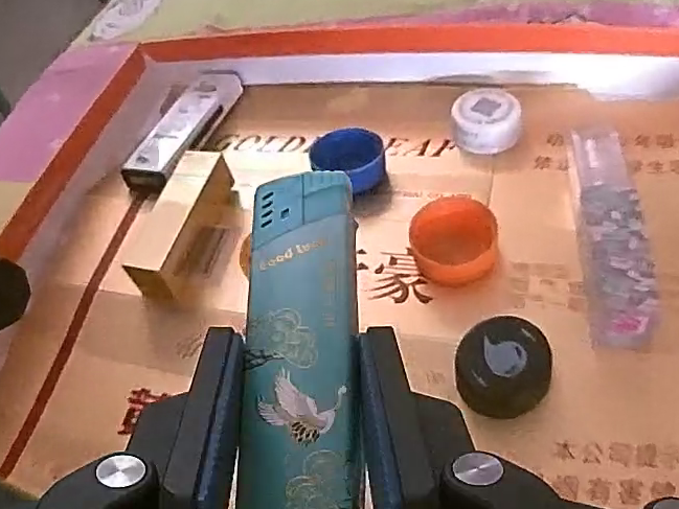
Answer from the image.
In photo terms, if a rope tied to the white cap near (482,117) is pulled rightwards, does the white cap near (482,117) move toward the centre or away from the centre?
away from the centre
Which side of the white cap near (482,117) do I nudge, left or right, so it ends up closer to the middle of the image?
right
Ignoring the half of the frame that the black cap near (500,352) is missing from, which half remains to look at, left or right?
right
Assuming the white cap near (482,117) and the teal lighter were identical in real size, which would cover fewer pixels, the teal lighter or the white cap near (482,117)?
the white cap
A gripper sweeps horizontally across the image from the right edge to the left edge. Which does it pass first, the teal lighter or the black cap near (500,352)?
the black cap
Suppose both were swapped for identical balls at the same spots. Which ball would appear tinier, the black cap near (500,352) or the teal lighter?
the black cap
